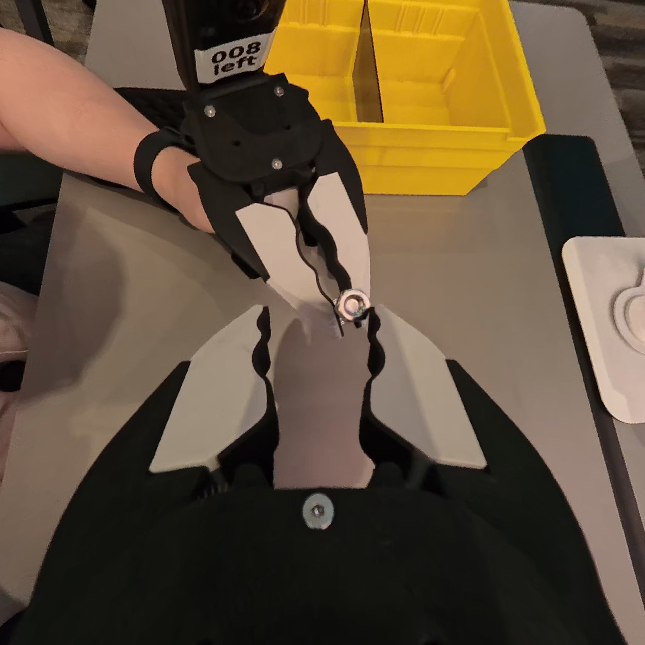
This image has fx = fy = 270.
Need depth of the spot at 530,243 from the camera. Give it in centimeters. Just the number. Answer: 34.3
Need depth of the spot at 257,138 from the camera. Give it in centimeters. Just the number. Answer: 14.7
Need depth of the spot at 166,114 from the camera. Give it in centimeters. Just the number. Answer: 31.3
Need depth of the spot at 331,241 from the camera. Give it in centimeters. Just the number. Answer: 16.0
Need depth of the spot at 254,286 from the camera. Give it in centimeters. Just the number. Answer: 29.5
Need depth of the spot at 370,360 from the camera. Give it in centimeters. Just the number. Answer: 10.8
